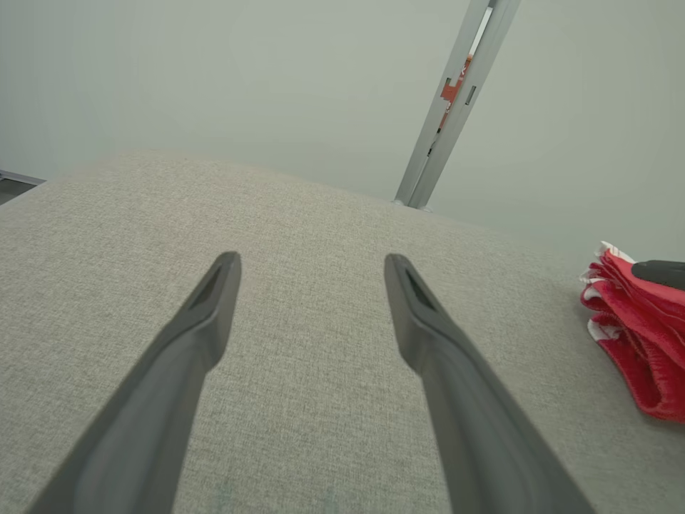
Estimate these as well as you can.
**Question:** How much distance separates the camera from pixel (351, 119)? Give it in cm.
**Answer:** 70.0 centimetres.

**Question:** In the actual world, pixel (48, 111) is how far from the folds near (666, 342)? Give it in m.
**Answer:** 1.044 metres.

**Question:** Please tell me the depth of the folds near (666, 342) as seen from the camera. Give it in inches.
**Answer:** 10.0 inches.

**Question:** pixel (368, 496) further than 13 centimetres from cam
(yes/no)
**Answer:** Yes.

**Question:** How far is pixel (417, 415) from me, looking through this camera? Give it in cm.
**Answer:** 21.3 centimetres.

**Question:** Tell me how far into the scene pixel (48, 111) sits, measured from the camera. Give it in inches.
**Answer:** 26.8 inches.

